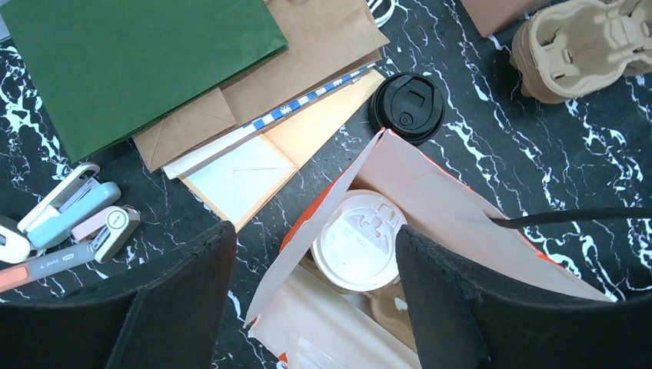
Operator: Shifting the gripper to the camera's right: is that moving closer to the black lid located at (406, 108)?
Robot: Yes.
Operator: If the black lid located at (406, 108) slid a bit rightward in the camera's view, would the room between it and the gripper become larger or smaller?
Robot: Larger.
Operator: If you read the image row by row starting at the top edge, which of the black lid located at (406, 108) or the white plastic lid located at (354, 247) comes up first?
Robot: The black lid.
